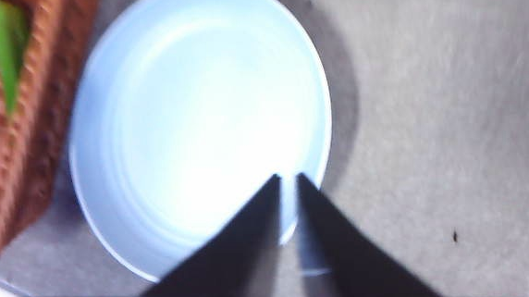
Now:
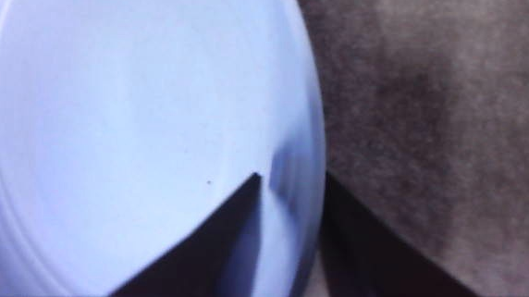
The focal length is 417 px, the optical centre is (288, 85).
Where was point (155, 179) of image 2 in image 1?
[233, 153]
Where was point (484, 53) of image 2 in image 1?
[397, 95]
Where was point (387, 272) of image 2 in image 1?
on the gripper
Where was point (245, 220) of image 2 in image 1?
on the gripper
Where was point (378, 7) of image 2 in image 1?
[354, 74]
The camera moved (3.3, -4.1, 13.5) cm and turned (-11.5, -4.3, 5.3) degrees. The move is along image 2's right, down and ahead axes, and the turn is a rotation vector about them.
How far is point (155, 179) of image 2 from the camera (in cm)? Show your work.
Same point in image 1: (233, 153)
Lens distortion: small
Without the rotation = (233, 153) rotated by (11.5, 4.3, -5.3) degrees = (268, 72)
Shift in x = 268 - 155 = 113 px
Pixels from centre = 268 - 288 = -20 px
Depth = (focal length * move right - pixels from centre * move ahead) / shift = (417 * 3.3 - (-20) * 13.5) / 113 = (1376.1 - (-270)) / 113 = 1646.1 / 113 = 14.6 cm
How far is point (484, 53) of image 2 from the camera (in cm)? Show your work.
Same point in image 1: (397, 95)
Lens distortion: small
Without the rotation = (397, 95) rotated by (11.5, 4.3, -5.3) degrees = (430, -2)
Shift in y = -2 - 53 = -55 px
Pixels from centre = -2 - 85 = -87 px
Depth = (focal length * move down - pixels from centre * move ahead) / shift = (417 * (-4.1) - (-87) * 13.5) / (-55) = (-1709.7 - (-1174.5)) / (-55) = -535.2 / (-55) = 9.7 cm
